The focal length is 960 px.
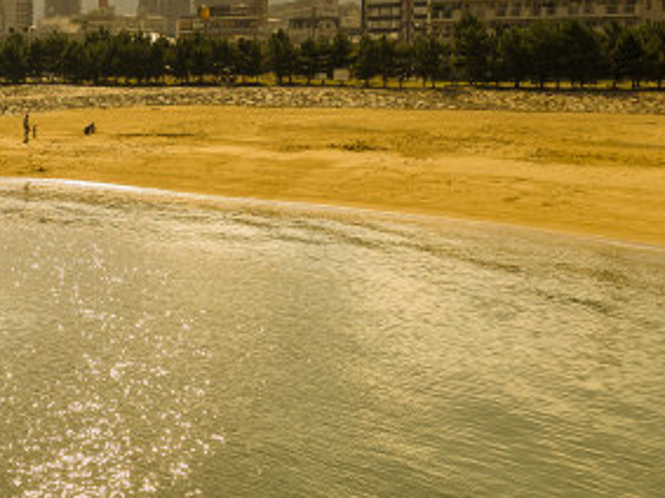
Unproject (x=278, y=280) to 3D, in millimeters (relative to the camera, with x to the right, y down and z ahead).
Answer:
(-2174, 1255, 38066)

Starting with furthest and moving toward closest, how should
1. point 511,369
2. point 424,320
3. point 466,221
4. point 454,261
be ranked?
point 466,221 → point 454,261 → point 424,320 → point 511,369

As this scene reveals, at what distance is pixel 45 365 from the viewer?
26.5 metres

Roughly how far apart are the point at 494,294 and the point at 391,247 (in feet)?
31.8

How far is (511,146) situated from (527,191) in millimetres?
17245

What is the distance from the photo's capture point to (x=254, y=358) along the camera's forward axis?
2772 cm

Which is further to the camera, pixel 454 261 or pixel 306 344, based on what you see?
pixel 454 261

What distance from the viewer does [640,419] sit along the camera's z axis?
2358 cm

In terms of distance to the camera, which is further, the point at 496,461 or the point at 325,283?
the point at 325,283

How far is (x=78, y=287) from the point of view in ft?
120

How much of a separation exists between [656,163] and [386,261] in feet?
102

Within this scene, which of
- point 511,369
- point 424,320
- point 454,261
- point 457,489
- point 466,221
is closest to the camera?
point 457,489

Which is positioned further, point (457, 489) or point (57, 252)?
point (57, 252)

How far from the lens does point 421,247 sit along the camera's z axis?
147 feet

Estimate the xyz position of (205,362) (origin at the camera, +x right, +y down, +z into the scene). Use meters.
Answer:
(-3.62, 3.24, 27.12)

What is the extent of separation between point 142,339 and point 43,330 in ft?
11.6

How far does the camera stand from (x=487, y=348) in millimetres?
29205

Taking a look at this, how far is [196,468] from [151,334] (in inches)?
419

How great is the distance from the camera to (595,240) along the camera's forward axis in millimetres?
47611

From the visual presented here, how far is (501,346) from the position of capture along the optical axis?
96.6 feet

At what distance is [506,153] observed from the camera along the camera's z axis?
71.6 metres

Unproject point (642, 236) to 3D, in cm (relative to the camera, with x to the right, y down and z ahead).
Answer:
(1479, -66, 4830)

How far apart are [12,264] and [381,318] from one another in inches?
699
